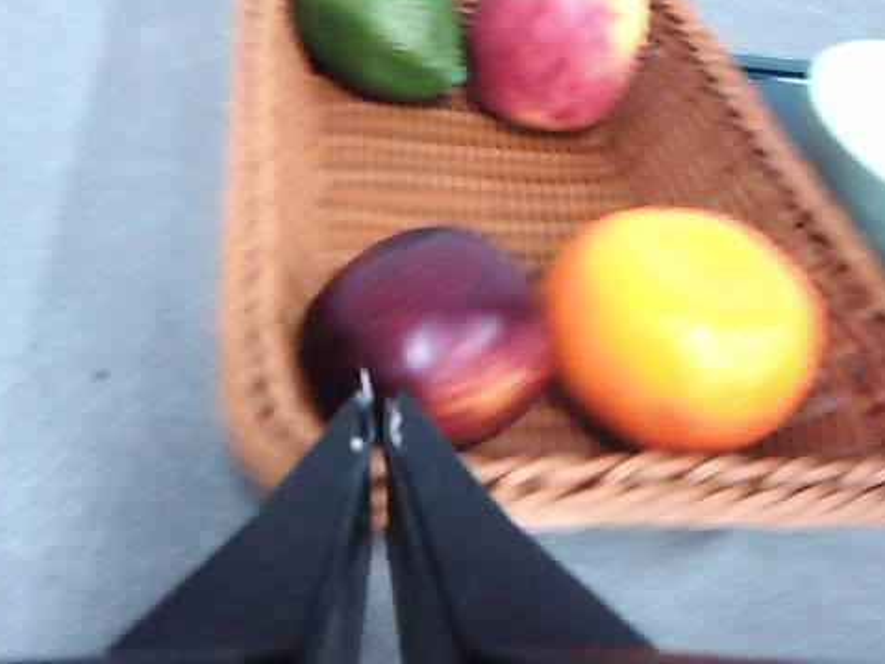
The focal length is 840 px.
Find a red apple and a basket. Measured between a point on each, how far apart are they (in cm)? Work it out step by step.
Red apple: pixel (558, 34), depth ≈ 32.6 cm
Basket: pixel (332, 169), depth ≈ 33.2 cm
Offset in the image plane ≈ 10.2 cm
Depth offset = 33.2 − 32.6 = 0.6 cm
Distance = √(offset in the image plane² + depth offset²) = √(10.2² + 0.6²) = 10.2 cm
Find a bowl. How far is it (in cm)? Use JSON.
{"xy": [871, 86], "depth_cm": 38.3}
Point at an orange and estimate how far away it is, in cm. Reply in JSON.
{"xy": [685, 322], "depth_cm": 22.2}
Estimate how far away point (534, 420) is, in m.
0.259
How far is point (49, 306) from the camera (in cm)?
27.7
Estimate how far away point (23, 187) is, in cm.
31.4
